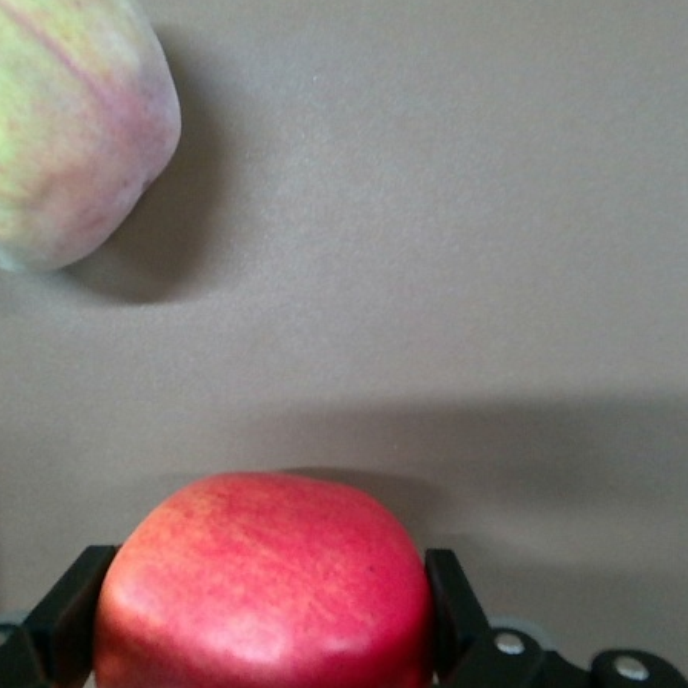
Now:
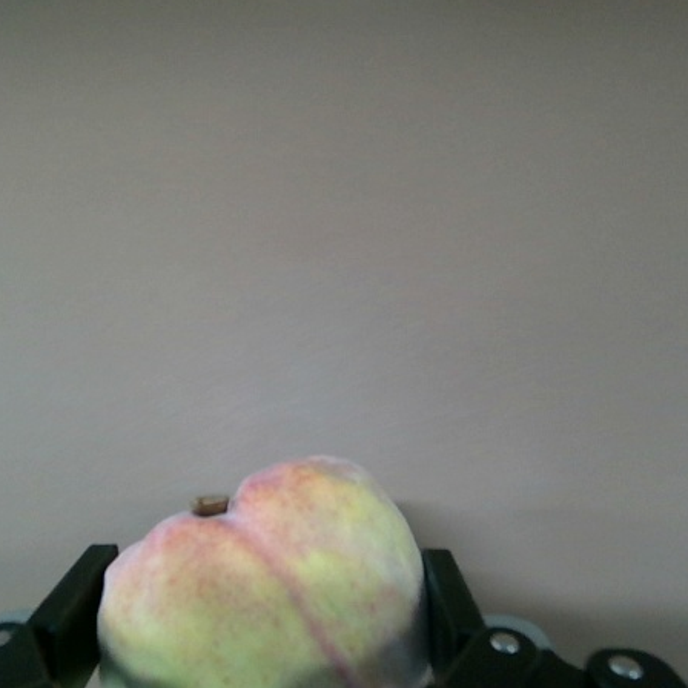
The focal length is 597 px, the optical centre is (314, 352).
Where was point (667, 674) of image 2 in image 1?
on the gripper
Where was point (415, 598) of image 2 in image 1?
moved
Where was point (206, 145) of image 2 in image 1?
out of view
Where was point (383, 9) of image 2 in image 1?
out of view
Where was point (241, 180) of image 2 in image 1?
out of view
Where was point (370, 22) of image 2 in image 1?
out of view
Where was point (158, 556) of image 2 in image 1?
moved
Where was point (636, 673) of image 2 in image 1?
on the gripper
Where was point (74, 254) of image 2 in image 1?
out of view
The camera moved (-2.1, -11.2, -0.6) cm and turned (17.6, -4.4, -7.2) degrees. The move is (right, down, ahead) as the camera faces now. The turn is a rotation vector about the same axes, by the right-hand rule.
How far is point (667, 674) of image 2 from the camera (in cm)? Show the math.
In image 1: it moves with the camera, so can't triangulate
Depth ~ 9.8 cm
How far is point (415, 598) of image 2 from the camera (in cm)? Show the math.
In image 1: it moved, so can't triangulate
Depth ~ 11.8 cm
